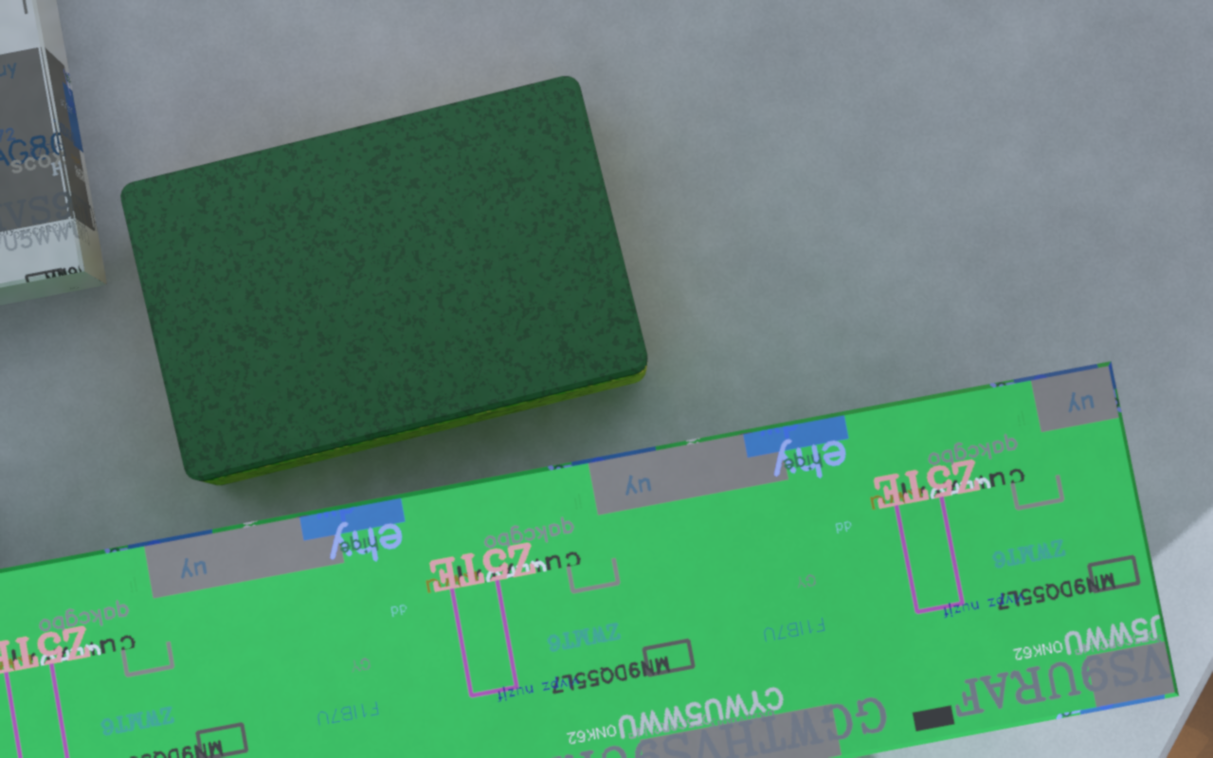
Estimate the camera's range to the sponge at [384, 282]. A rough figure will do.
569 mm

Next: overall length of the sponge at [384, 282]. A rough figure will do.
103 mm

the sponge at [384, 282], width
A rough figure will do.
69 mm

